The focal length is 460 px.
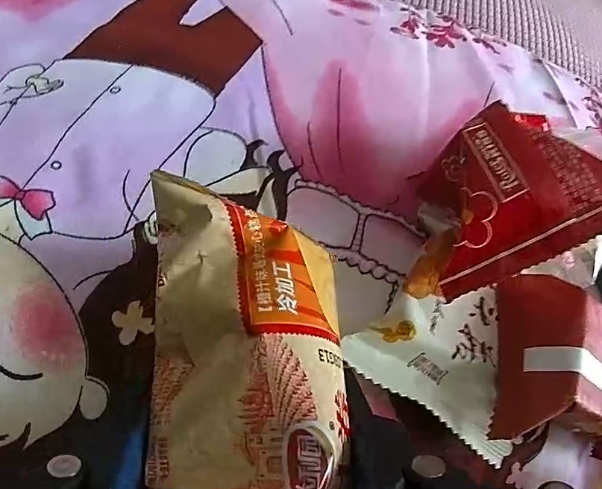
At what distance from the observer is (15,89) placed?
0.531ft

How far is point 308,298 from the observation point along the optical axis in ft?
0.310

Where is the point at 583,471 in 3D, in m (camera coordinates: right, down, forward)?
(0.113, 0.084, 0.137)

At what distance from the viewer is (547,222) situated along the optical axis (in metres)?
0.122

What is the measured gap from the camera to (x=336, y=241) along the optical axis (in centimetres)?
16.3

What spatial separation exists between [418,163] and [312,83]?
0.196ft

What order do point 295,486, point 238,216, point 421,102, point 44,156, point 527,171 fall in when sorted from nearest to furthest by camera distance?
point 295,486 → point 238,216 → point 527,171 → point 44,156 → point 421,102

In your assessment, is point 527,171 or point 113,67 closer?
point 527,171

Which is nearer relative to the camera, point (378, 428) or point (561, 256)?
point (378, 428)

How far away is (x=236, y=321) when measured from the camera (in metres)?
0.088

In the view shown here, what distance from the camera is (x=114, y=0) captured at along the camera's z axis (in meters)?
0.214

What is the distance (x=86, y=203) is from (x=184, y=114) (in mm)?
54

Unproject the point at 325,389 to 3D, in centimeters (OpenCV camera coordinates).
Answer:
(0.5, 2.8, 8.6)

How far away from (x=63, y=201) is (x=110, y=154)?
0.025 meters

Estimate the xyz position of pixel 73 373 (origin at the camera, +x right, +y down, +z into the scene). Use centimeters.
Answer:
(-6.7, 3.8, 12.0)

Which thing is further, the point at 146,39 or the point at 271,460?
the point at 146,39

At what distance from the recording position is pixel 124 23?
0.658 feet

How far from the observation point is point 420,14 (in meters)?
0.285

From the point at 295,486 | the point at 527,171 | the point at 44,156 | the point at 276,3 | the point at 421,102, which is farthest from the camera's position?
the point at 276,3

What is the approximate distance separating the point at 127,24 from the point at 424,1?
0.243 m

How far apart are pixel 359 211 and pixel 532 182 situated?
0.222 ft

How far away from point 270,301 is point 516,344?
88 millimetres

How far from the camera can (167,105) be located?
172mm
